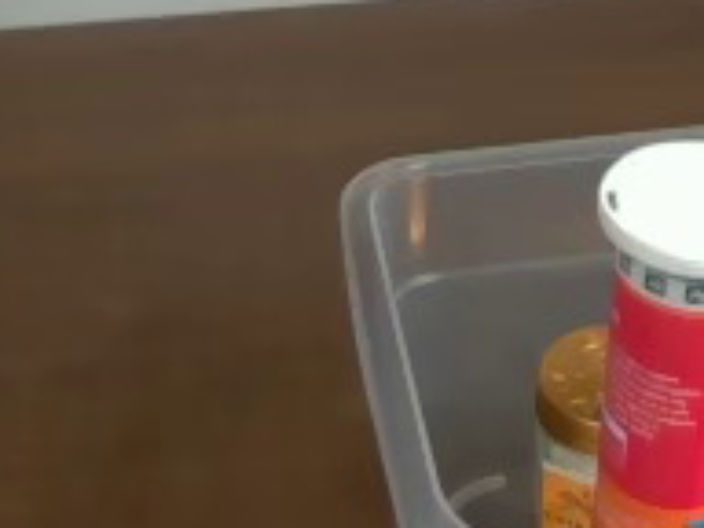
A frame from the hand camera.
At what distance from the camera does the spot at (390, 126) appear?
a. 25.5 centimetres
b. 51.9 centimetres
b
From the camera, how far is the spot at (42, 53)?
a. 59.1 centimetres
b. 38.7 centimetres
a
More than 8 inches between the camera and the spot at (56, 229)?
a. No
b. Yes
b
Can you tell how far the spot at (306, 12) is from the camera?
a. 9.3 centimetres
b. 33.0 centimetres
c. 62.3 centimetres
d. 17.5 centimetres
c
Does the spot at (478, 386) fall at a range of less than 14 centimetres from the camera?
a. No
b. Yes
a
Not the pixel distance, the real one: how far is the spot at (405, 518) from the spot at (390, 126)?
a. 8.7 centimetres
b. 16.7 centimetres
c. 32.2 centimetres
c
